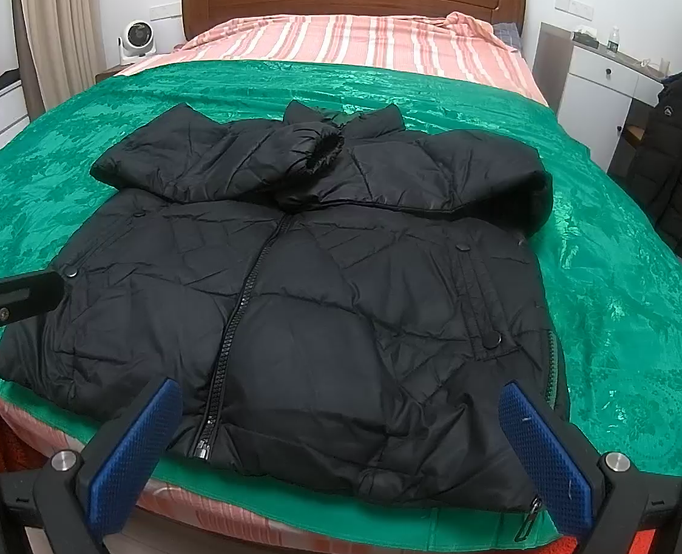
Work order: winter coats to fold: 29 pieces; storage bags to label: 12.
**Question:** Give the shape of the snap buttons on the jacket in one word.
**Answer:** Round

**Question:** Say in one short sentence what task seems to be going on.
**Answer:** A jacket laid out on a bed is being folded.

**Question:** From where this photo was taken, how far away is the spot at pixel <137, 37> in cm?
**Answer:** 156 cm.

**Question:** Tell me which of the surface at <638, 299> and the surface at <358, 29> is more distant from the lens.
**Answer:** The surface at <358, 29>.

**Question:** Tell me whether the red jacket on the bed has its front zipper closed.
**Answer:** The jacket is black, not red; its front zipper is closed.

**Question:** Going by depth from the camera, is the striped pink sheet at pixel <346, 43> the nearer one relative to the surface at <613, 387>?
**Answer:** No.

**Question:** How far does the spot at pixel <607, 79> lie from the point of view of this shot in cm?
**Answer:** 124 cm.

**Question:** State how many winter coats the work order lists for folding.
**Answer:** 29 pieces

